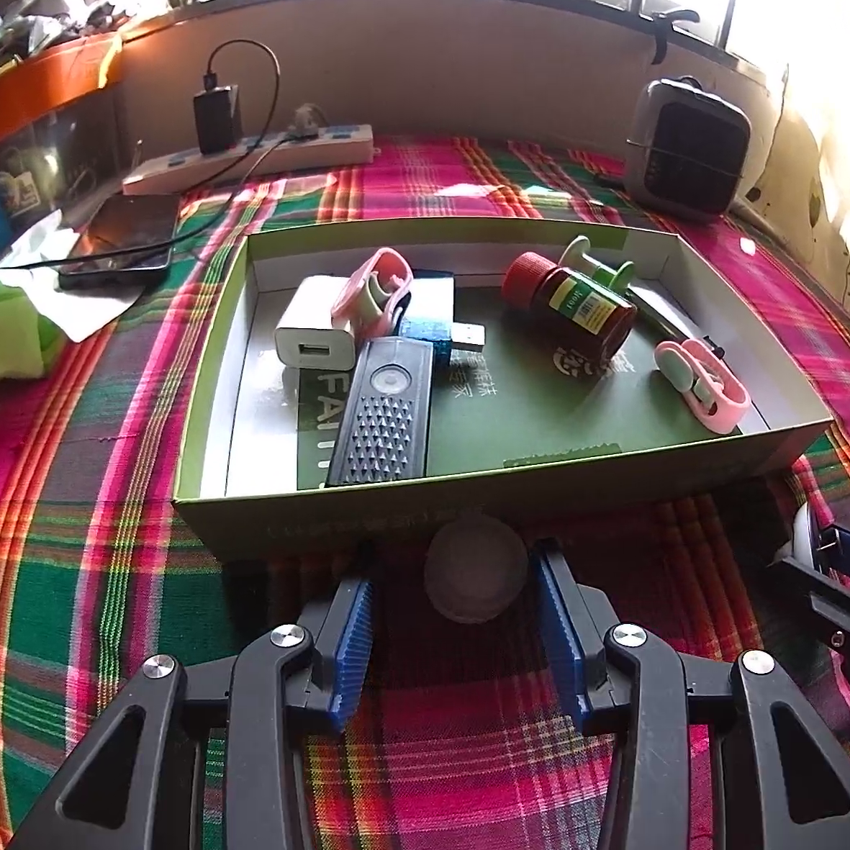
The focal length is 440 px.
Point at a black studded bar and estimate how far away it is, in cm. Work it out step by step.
Location: (383, 423)
Edges: (345, 409), (428, 416)
Apparent size = sqrt((428 - 345)**2 + (416 - 409)**2) = 83 px
Real size ~ 2.5 cm
Depth = focal length * real size / apparent size = 440 * 2.5 / 83 = 13.3 cm
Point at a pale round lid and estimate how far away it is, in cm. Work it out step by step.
Location: (475, 578)
Edges: (444, 616), (503, 523)
Apparent size = sqrt((503 - 444)**2 + (616 - 523)**2) = 110 px
Real size ~ 3.0 cm
Depth = focal length * real size / apparent size = 440 * 3.0 / 110 = 12.0 cm
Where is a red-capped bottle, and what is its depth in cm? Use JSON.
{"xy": [571, 301], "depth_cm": 17.3}
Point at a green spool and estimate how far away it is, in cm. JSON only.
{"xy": [599, 268], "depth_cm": 19.7}
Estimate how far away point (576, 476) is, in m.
0.116
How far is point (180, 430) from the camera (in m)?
0.150
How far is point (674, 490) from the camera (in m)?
0.142
